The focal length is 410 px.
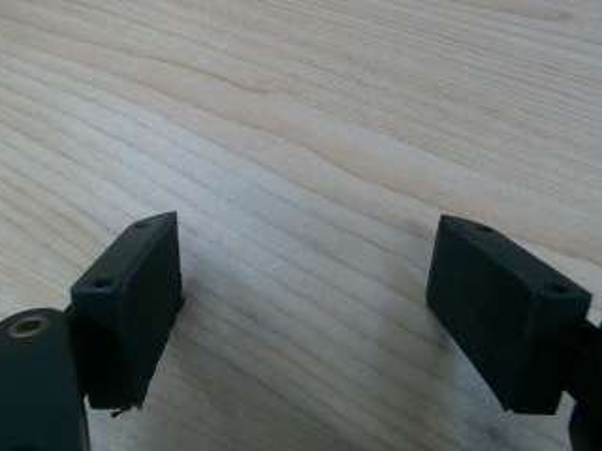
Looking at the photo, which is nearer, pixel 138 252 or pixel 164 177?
pixel 138 252

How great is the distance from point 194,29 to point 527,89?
0.411ft

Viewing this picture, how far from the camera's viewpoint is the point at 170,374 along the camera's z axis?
0.315 ft

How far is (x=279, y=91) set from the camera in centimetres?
14.4

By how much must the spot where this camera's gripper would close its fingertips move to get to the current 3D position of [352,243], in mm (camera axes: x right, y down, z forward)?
(16, -1, 4)

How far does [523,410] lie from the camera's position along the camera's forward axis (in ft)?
0.235

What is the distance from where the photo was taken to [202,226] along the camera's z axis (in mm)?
116

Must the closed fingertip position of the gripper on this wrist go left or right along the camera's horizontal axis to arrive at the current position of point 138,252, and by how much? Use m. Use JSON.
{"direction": "left", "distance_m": 0.028}

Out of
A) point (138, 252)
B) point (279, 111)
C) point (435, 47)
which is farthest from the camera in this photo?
point (435, 47)

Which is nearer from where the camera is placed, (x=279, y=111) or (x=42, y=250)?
(x=42, y=250)

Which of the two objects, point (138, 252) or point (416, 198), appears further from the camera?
point (416, 198)

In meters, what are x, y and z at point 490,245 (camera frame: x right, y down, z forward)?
(0.035, 0.004, 0.079)

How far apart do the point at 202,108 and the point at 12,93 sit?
0.229ft

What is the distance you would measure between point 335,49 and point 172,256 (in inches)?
4.31

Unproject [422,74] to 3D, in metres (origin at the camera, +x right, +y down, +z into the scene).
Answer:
(0.043, -0.055, 0.152)

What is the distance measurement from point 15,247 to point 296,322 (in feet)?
0.268

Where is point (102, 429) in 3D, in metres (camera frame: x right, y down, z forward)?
(-0.044, 0.046, 0.088)

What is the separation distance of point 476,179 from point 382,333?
0.192ft

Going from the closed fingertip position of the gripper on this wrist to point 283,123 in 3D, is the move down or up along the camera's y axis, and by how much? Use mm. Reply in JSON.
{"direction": "up", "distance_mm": 41}

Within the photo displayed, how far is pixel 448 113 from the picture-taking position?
143 mm

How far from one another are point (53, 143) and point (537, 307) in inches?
5.43

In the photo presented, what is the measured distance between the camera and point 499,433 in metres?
0.096

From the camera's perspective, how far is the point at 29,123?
0.428 feet

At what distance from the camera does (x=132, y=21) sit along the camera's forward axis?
0.159m

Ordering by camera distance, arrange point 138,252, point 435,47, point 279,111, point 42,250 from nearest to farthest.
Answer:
point 138,252 < point 42,250 < point 279,111 < point 435,47

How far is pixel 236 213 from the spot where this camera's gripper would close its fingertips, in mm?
21

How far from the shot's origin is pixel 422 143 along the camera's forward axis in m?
0.136
